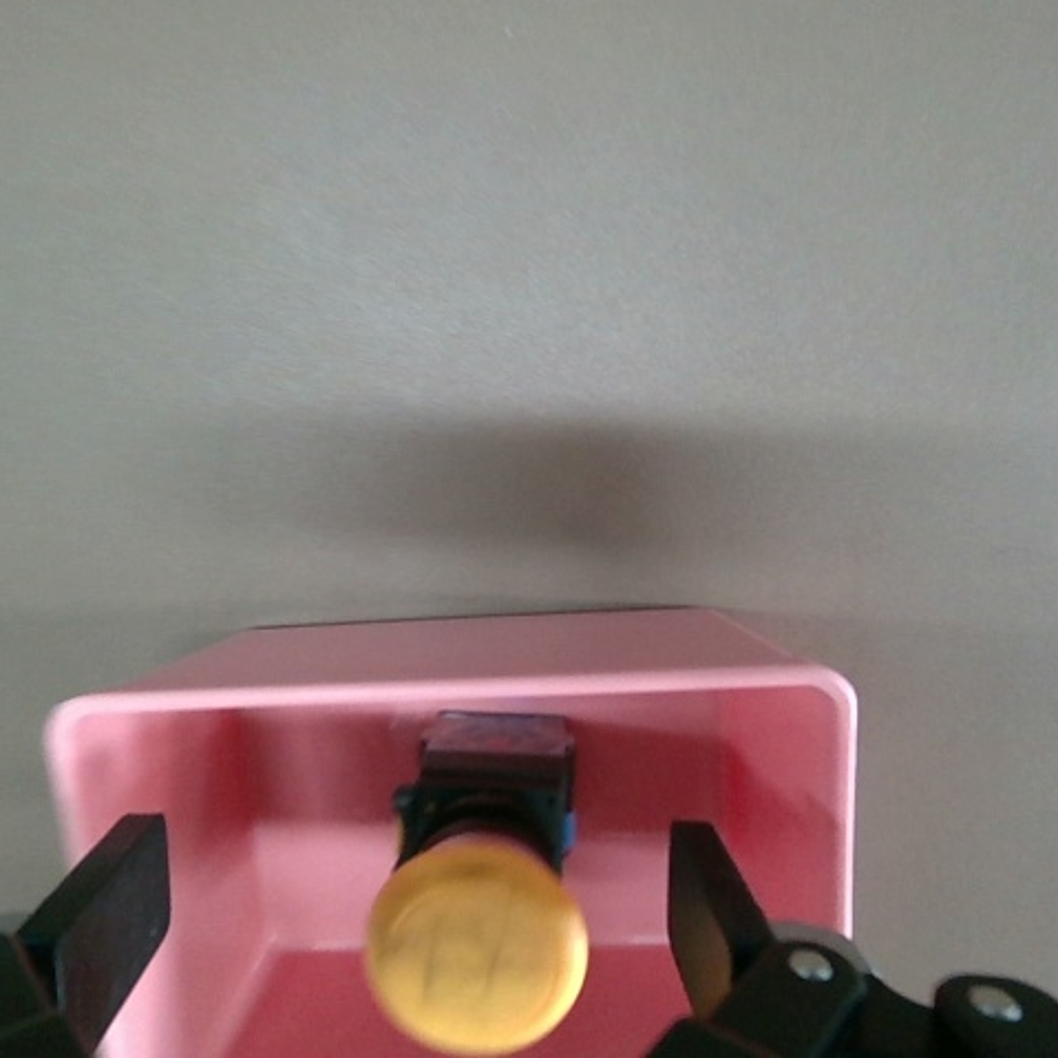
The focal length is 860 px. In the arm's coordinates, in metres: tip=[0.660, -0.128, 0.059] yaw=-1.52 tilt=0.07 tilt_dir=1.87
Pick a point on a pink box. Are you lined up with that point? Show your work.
Pink box: pixel (272, 743)
Going straight down, the gripper lands at: (426, 842)
Offset right in the picture ≈ -0.049 m
Offset up in the picture ≈ -0.005 m (measured parallel to the ground, though from here the point appears above the landing spot)
Picture right, in the arm's axes = (cos(yaw), sin(yaw)) = (cos(-1.52), sin(-1.52)) = (0.051, -0.999)
Picture up, in the arm's axes = (-sin(yaw), cos(yaw)) = (0.999, 0.051)
Move = offset right * picture right + offset up * picture up = -0.049 * (0.051, -0.999) + (-0.005) * (0.999, 0.051) = (-0.007, 0.049) m
Target = tip + move = (0.660, -0.128) + (-0.007, 0.049) = (0.653, -0.079) m
Distance to move = sqrt((-0.007)^2 + 0.049^2) = 0.049 m
Lined up (within 0.02 m)? 0.049 >= 0.02, so no
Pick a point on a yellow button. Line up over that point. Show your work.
Yellow button: pixel (480, 942)
Going straight down, the gripper lands at: (426, 842)
Offset right in the picture ≈ 0.011 m
Offset up in the picture ≈ -0.008 m
Picture right, in the arm's axes = (cos(yaw), sin(yaw)) = (cos(-1.52), sin(-1.52)) = (0.051, -0.999)
Picture up, in the arm's axes = (-sin(yaw), cos(yaw)) = (0.999, 0.051)
Move = offset right * picture right + offset up * picture up = 0.011 * (0.051, -0.999) + (-0.008) * (0.999, 0.051) = (-0.007, -0.011) m
Target = tip + move = (0.660, -0.128) + (-0.007, -0.011) = (0.653, -0.139) m
Distance to move = sqrt((-0.007)^2 + (-0.011)^2) = 0.013 m
Lined up already (within 0.02 m)? 0.013 < 0.02, so yes
